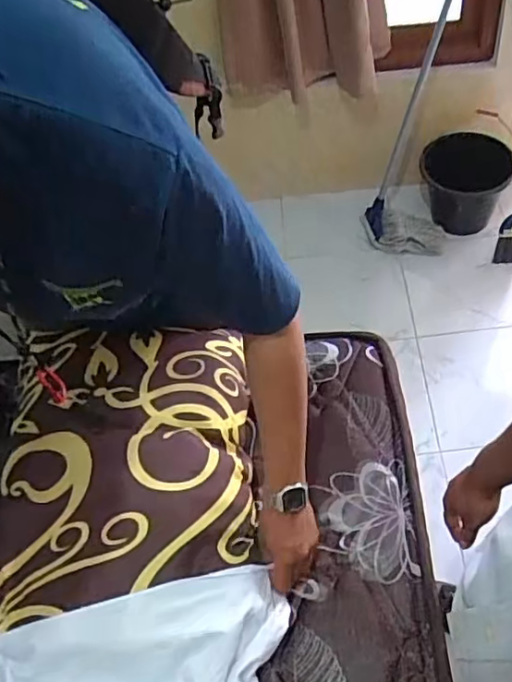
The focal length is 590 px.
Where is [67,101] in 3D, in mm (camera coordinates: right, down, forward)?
(-133, -175, 474)

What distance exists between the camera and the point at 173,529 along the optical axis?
78.6cm

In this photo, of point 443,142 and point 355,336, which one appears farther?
point 443,142

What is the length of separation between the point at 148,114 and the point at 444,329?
4.447 ft

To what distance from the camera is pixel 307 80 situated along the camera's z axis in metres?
1.755

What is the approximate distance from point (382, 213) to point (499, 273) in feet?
1.395

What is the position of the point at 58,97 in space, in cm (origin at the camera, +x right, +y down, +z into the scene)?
(-13.9, -17.7, 47.1)

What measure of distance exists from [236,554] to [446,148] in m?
1.380

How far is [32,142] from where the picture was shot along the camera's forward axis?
515mm

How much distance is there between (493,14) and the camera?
58.78 inches

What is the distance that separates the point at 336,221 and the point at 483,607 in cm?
159.0

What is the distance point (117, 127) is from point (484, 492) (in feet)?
1.847

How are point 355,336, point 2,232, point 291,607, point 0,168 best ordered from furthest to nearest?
1. point 355,336
2. point 291,607
3. point 2,232
4. point 0,168

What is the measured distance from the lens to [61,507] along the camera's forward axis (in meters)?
0.815

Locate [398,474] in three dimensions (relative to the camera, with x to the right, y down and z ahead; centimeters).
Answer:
(23.9, 22.3, 93.7)

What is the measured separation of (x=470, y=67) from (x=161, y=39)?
3.858 ft

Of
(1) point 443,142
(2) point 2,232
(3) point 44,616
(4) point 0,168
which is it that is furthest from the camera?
(1) point 443,142

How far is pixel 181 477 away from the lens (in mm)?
821

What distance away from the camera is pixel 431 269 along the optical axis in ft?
5.928

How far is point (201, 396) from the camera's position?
2.977ft

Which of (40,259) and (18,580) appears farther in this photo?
(18,580)

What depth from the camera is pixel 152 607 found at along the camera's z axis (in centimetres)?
74.7

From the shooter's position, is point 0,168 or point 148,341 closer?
point 0,168
